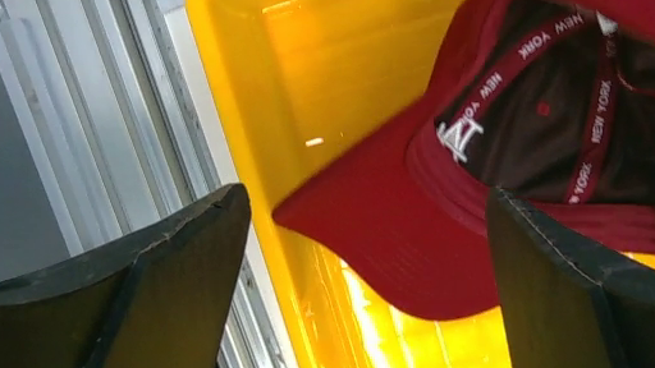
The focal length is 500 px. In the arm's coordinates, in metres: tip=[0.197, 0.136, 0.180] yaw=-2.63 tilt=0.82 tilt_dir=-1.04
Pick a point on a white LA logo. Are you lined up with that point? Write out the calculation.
White LA logo: at (453, 137)
Where the gripper would land if it went straight down: (379, 161)
Gap right in the picture ≈ 0.042 m
Gap up in the picture ≈ 0.010 m
Picture right, in the arm's axes = (cos(yaw), sin(yaw)) = (cos(-2.63), sin(-2.63)) = (-0.872, -0.490)
Picture up, in the arm's axes = (-sin(yaw), cos(yaw)) = (0.490, -0.872)
Move = gap right × picture right + gap up × picture up = 0.042 × (-0.872, -0.490) + 0.010 × (0.490, -0.872) = (-0.032, -0.029) m
Goal = tip + move = (0.197, 0.136) + (-0.032, -0.029) = (0.165, 0.107) m
Length of the move = √((-0.032)² + (-0.029)²) = 0.043 m
Lined up (within 0.02 m)? 0.043 ≥ 0.02, so no
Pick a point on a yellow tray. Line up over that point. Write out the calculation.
Yellow tray: at (320, 24)
Where the gripper would land if it went straight down: (379, 161)
Gap right in the picture ≈ -0.039 m
Gap up in the picture ≈ 0.079 m
Picture right, in the arm's axes = (cos(yaw), sin(yaw)) = (cos(-2.63), sin(-2.63)) = (-0.872, -0.490)
Picture up, in the arm's axes = (-sin(yaw), cos(yaw)) = (0.490, -0.872)
Move = gap right × picture right + gap up × picture up = -0.039 × (-0.872, -0.490) + 0.079 × (0.490, -0.872) = (0.073, -0.050) m
Goal = tip + move = (0.197, 0.136) + (0.073, -0.050) = (0.270, 0.086) m
Length of the move = √(0.073² + (-0.050)²) = 0.088 m
Already lined up (within 0.02 m)? 0.088 ≥ 0.02, so no
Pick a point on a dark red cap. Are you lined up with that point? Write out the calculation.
Dark red cap: at (553, 79)
Where the gripper would land if it went straight down: (379, 161)
Gap right in the picture ≈ 0.102 m
Gap up in the picture ≈ 0.043 m
Picture right, in the arm's axes = (cos(yaw), sin(yaw)) = (cos(-2.63), sin(-2.63)) = (-0.872, -0.490)
Picture up, in the arm's axes = (-sin(yaw), cos(yaw)) = (0.490, -0.872)
Move = gap right × picture right + gap up × picture up = 0.102 × (-0.872, -0.490) + 0.043 × (0.490, -0.872) = (-0.068, -0.087) m
Goal = tip + move = (0.197, 0.136) + (-0.068, -0.087) = (0.129, 0.049) m
Length of the move = √((-0.068)² + (-0.087)²) = 0.110 m
Lined up (within 0.02 m)? 0.110 ≥ 0.02, so no
